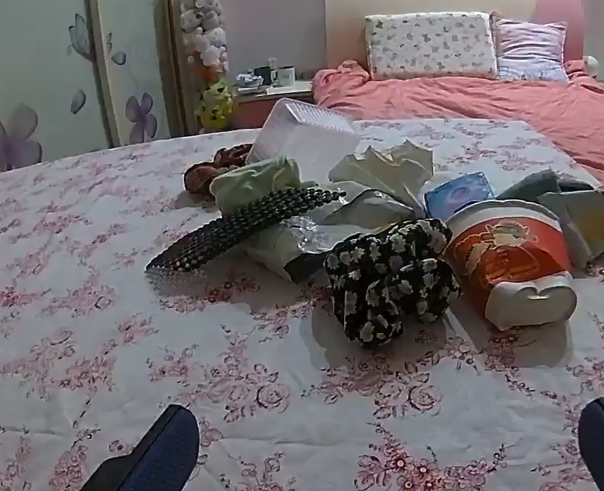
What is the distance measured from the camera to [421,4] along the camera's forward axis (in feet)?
7.164

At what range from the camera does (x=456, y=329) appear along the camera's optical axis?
25.3 cm

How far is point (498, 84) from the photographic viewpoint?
2.006 metres

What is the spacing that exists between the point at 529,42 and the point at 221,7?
5.504 ft

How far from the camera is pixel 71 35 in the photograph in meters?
1.478

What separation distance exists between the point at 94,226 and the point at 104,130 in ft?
5.179

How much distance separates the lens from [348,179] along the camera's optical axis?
1.321ft

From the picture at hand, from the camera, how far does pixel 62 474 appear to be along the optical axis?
0.189m

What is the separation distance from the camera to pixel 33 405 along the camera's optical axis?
232 millimetres

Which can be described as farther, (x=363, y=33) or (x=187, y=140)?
(x=363, y=33)

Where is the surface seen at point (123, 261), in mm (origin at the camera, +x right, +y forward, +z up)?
(-151, 366, -11)

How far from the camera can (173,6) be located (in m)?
2.282

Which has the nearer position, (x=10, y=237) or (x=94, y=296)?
(x=94, y=296)

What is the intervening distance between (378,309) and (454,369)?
0.052m

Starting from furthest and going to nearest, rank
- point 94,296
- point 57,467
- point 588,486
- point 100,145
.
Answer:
point 100,145 → point 94,296 → point 57,467 → point 588,486

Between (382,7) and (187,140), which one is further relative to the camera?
(382,7)

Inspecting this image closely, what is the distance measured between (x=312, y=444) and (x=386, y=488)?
41 millimetres

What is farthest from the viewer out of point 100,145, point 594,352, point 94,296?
point 100,145

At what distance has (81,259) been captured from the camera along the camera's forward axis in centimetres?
37.7

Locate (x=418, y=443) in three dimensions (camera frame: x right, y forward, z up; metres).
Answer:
(0.051, 0.190, -0.090)

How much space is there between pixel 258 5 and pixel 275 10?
0.103 metres

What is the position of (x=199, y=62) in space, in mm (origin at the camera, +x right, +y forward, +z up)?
(-594, 2348, 996)

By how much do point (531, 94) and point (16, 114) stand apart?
2.076 m
